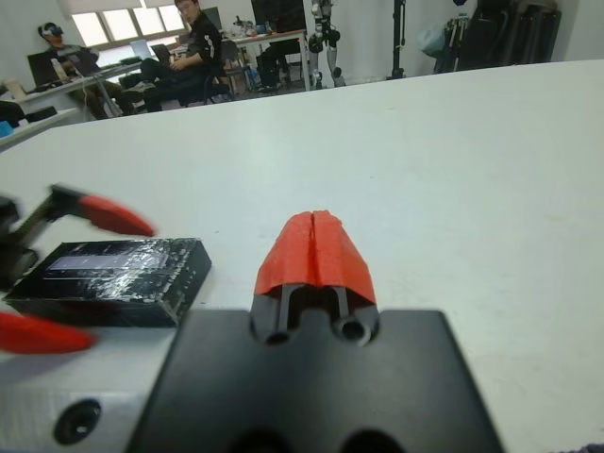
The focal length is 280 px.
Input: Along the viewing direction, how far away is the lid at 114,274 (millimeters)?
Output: 166
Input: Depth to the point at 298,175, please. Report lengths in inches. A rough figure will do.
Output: 12
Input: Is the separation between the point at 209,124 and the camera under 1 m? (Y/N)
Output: Y
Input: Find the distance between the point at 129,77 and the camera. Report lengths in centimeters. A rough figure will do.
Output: 254
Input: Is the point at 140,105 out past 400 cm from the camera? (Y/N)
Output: N
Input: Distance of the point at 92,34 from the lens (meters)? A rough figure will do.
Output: 3.03
